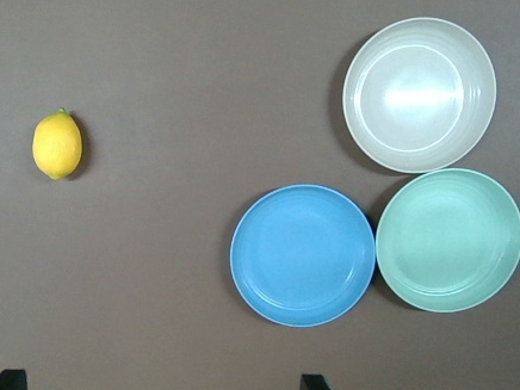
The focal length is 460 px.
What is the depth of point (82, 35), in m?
0.62
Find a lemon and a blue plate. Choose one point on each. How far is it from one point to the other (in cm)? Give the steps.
Lemon: pixel (59, 148), depth ≈ 58.5 cm
Blue plate: pixel (302, 253), depth ≈ 64.7 cm
Gap in the image plane ≈ 35.0 cm
Depth gap = 64.7 − 58.5 = 6.2 cm
Distance = √(gap in the image plane² + depth gap²) = √(35.0² + 6.2²) = 35.5 cm
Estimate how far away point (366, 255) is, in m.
0.63
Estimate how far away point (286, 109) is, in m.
0.63
